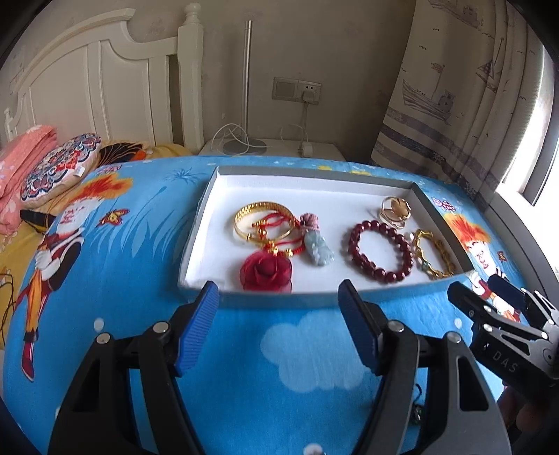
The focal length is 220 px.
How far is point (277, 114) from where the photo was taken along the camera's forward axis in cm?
73.8

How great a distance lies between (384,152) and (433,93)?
248 millimetres

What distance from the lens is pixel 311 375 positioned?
0.126 m

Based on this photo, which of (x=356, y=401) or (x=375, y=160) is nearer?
(x=356, y=401)

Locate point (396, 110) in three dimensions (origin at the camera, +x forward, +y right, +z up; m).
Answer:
(0.501, 0.351, 0.357)

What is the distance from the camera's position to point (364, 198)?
282 millimetres

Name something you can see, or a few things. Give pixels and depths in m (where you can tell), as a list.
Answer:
- red rose pendant (267, 271): 0.161 m
- gold bangle (264, 222)
- grey-walled tray (196, 224): 0.180 m
- pale green jade charm (317, 249): 0.193 m
- bright blue cartoon-print bedspread (140, 224): 0.210 m

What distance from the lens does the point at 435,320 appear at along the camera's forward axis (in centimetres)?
15.6

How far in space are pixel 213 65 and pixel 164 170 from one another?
584 mm

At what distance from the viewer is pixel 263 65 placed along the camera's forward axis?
602mm

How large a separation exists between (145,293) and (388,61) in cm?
98.9

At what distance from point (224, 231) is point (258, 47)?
2.371ft

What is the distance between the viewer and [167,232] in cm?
20.6

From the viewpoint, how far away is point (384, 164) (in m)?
0.567

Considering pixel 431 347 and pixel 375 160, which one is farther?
pixel 375 160

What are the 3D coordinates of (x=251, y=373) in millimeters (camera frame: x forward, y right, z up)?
(124, -19, -99)

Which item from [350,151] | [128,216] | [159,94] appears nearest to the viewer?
[128,216]

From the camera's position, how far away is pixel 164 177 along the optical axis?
0.894 ft
